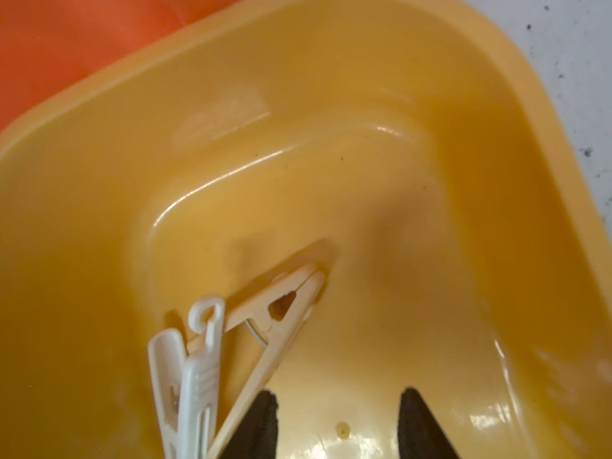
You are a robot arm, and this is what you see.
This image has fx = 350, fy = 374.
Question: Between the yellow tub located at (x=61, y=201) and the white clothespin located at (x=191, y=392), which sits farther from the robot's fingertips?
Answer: yellow tub

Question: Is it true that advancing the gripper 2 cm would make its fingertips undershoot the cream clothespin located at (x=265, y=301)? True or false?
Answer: True.

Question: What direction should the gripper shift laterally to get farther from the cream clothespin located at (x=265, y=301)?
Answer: right

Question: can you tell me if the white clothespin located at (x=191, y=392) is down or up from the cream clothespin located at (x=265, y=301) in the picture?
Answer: down

